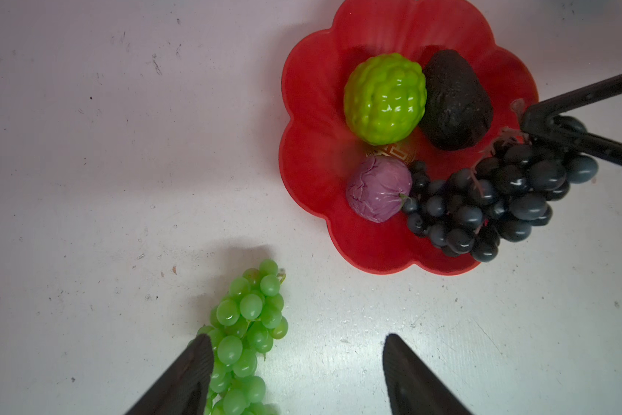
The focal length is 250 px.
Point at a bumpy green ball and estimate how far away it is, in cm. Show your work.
Location: (385, 89)
Edge pixels: (344, 104), (426, 94)
Size in pixels = √((426 - 344)² + (104 - 94)²) = 83 px
Physical size ≈ 7.2 cm
Distance = focal length × physical size / size in pixels = 250 × 7.2 / 83 = 21.7 cm
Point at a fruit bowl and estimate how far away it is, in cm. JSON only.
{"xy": [382, 22], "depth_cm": 24.7}
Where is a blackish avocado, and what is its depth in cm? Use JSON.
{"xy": [456, 120], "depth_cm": 23.2}
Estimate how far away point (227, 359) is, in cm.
18.4
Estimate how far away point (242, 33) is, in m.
0.27
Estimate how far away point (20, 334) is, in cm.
23.7
